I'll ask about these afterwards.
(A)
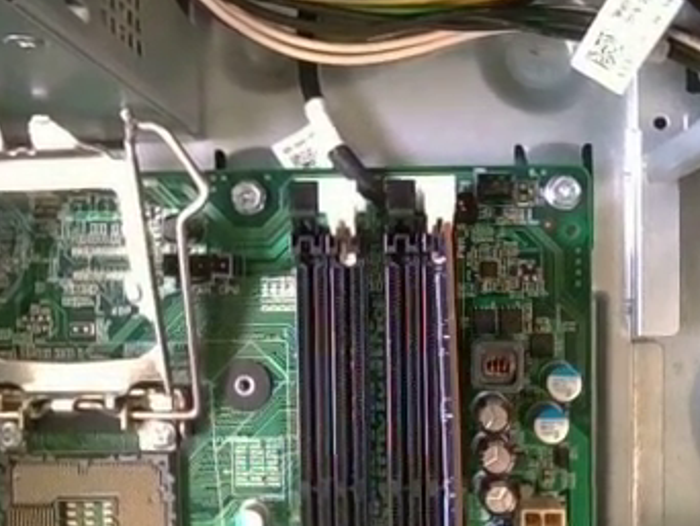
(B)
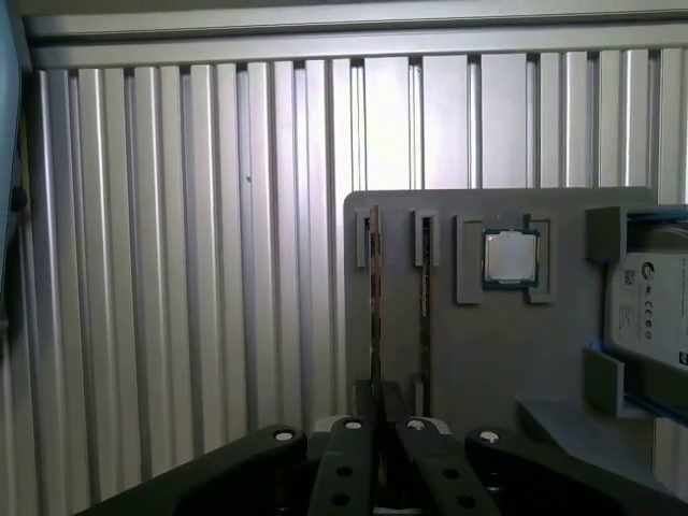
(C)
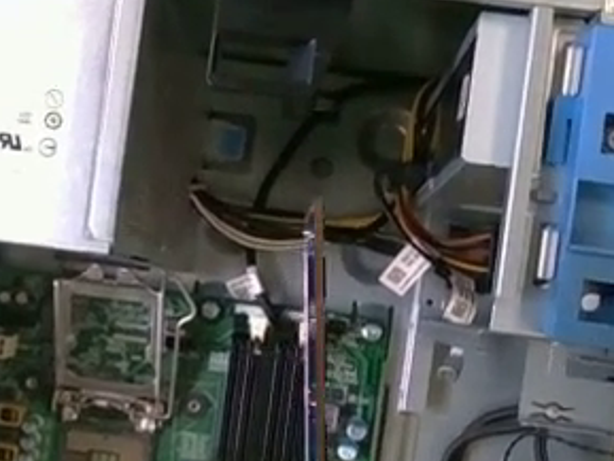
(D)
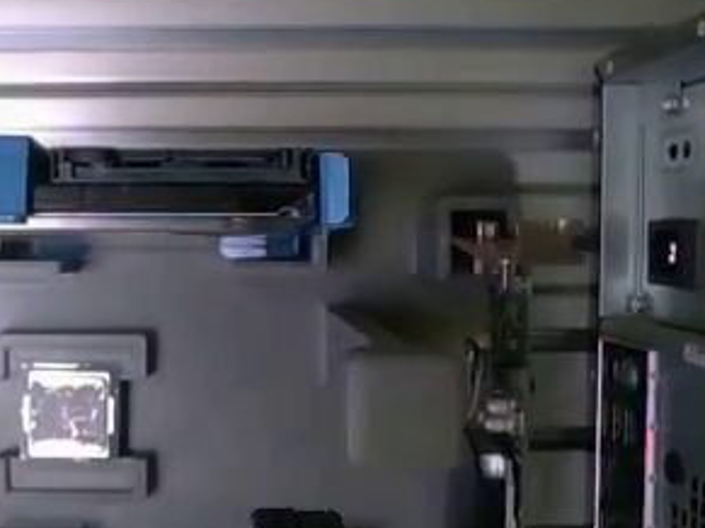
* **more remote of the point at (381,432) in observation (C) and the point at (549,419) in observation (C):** The point at (381,432) in observation (C).
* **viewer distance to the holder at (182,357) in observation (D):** 0.37 metres.
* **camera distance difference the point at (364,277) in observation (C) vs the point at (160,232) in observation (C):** 0.08 metres.
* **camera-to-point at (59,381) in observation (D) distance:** 0.35 metres.
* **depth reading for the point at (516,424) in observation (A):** 0.18 metres.
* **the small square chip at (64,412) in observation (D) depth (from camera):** 0.35 metres.
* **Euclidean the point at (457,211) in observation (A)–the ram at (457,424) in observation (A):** 0.05 metres.
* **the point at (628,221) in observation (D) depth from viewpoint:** 0.38 metres.
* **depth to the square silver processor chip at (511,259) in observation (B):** 0.27 metres.
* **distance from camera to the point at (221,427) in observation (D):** 0.37 metres.
